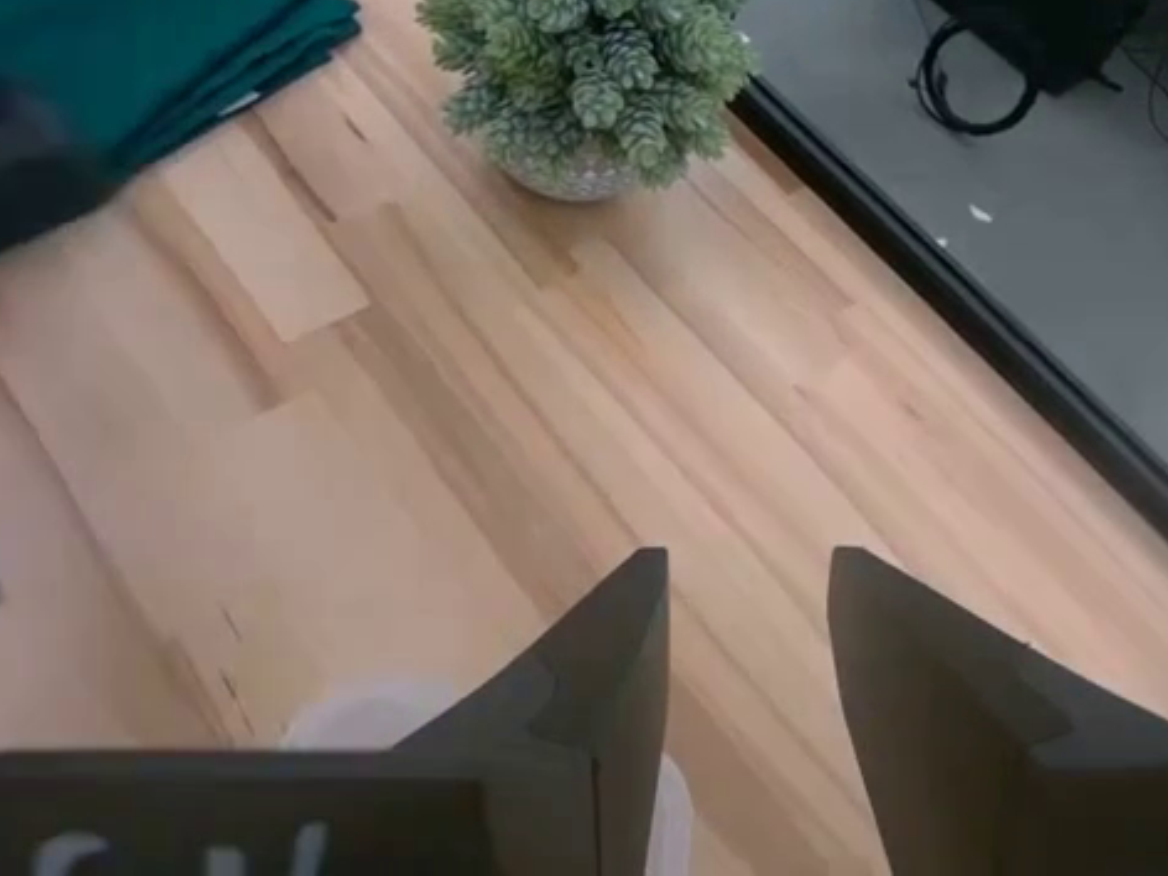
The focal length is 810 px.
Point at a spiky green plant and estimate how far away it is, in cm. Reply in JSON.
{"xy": [605, 68], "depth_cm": 32.2}
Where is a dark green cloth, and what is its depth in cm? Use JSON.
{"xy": [142, 58], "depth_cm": 38.4}
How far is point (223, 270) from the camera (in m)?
0.356
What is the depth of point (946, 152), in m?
1.931
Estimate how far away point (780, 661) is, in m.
0.332
